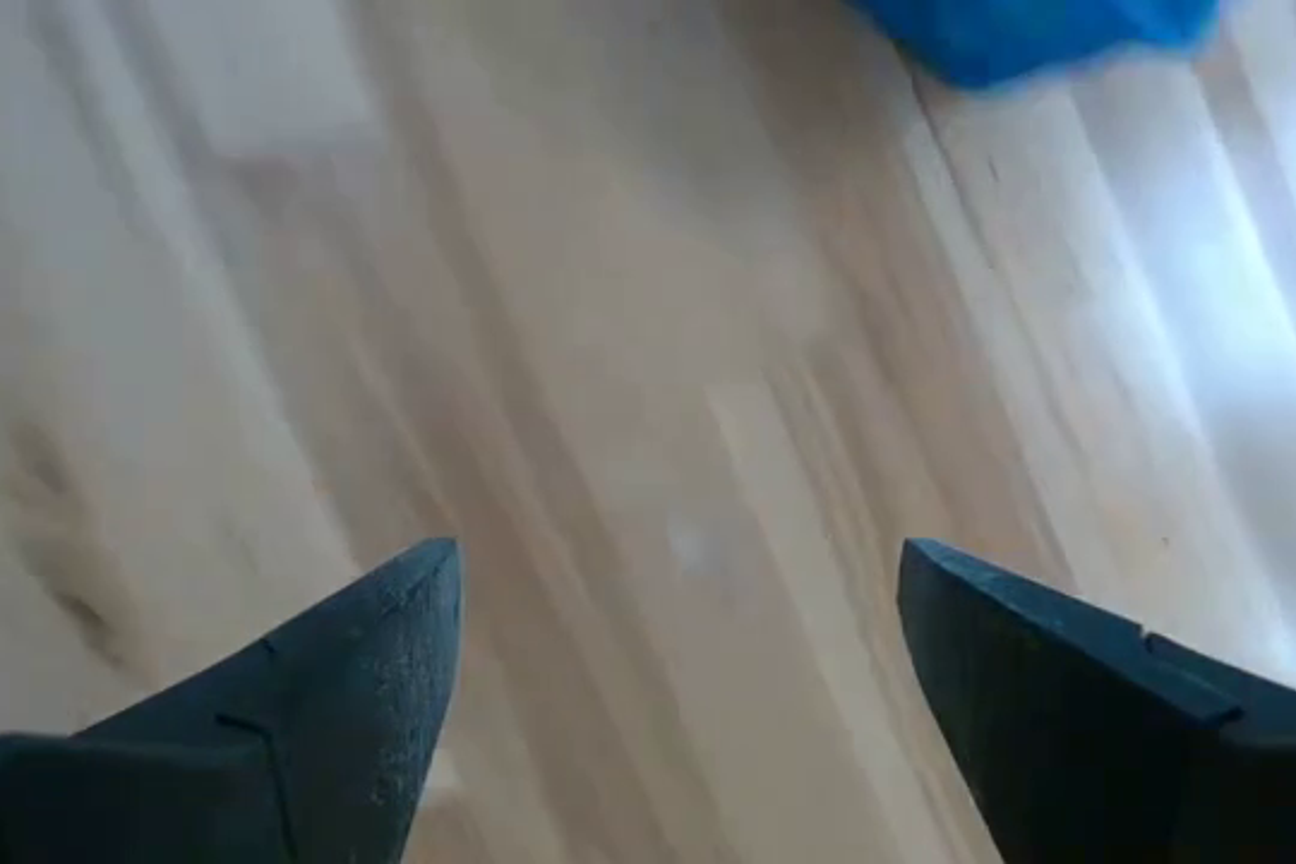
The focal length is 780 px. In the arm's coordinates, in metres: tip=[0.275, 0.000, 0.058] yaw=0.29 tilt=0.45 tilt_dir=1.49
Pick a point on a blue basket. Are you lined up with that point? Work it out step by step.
Blue basket: pixel (985, 39)
Where the gripper would land: (608, 531)
Error right in the picture ≈ 0.087 m
Error up in the picture ≈ 0.117 m
Picture right, in the arm's axes = (cos(yaw), sin(yaw)) = (cos(0.29), sin(0.29)) = (0.958, 0.286)
Picture up, in the arm's axes = (-sin(yaw), cos(yaw)) = (-0.286, 0.958)
Move = error right × picture right + error up × picture up = 0.087 × (0.958, 0.286) + 0.117 × (-0.286, 0.958) = (0.050, 0.137) m
Target = tip + move = (0.275, 0.000) + (0.050, 0.137) = (0.325, 0.137) m
Length of the move = √(0.050² + 0.137²) = 0.146 m
Lined up (within 0.02 m)? 0.146 ≥ 0.02, so no
